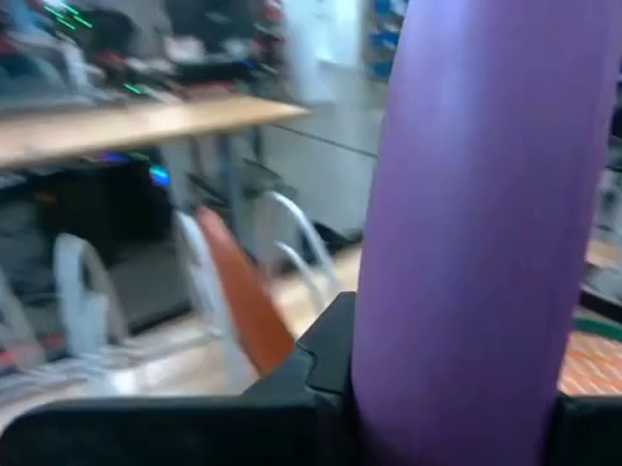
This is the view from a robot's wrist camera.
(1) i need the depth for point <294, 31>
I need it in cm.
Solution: 537.5 centimeters
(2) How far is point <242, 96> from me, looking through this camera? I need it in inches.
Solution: 97.9 inches
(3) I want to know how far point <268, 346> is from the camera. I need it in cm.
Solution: 24.9 centimeters
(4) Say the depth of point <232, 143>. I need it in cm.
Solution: 219.0 centimeters
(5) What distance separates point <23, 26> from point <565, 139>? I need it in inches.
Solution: 123.8 inches
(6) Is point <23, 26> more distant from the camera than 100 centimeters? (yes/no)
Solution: yes
